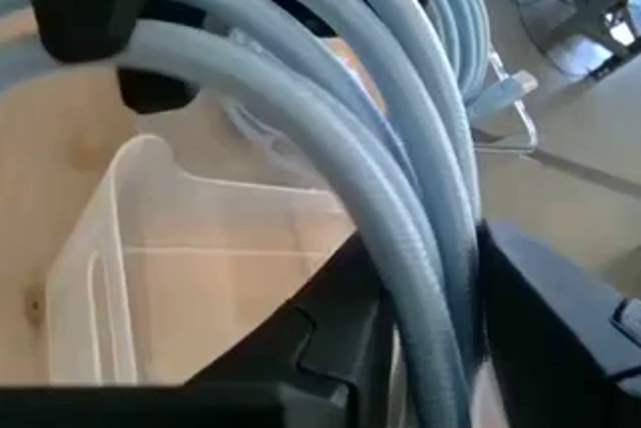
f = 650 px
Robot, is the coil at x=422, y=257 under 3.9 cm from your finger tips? Yes
